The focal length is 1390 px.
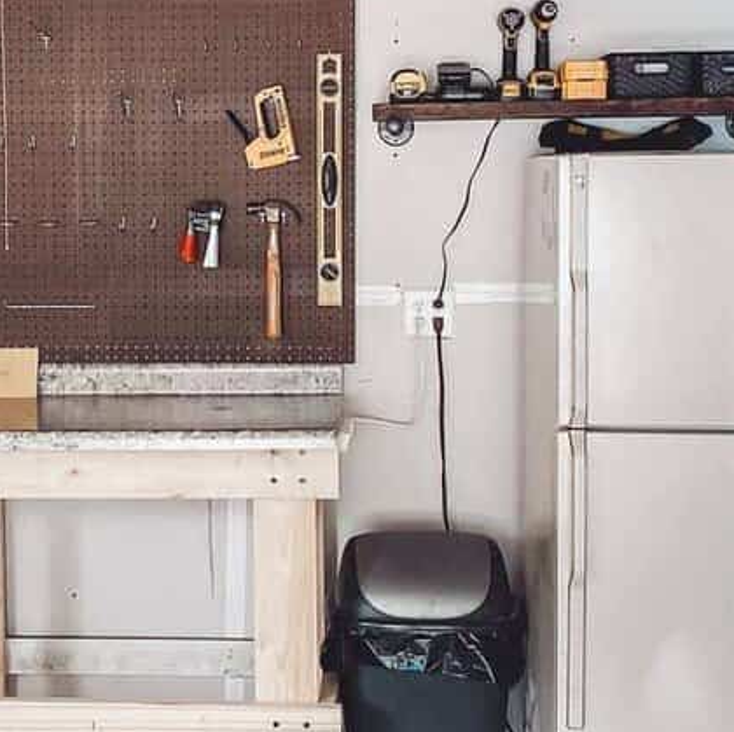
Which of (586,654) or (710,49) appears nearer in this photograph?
(586,654)

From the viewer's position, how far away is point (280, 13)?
3.32m

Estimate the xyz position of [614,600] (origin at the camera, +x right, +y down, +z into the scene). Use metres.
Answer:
(0.48, 0.46, 2.82)

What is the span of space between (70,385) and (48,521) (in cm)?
37

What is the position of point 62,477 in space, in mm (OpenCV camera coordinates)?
(-639, 235, 2887)

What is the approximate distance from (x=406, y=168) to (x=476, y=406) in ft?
1.98

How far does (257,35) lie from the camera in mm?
3321

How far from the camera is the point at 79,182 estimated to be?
3.34 m

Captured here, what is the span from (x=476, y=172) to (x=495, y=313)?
0.35 m

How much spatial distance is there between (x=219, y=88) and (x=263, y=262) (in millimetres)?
436

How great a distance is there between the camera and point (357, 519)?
3497mm

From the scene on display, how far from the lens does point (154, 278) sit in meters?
3.38

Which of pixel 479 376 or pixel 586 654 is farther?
pixel 479 376

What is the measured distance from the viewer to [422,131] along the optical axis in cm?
337

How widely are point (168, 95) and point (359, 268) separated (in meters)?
0.63

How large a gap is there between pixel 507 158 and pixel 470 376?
54cm

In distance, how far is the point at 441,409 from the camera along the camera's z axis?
3456 mm

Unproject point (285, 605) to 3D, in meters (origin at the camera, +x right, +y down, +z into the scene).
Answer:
(-0.17, 0.51, 2.98)

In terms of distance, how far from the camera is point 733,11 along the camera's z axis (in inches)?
132

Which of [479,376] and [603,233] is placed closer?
[603,233]

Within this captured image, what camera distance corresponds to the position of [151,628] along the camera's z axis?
3.51 m
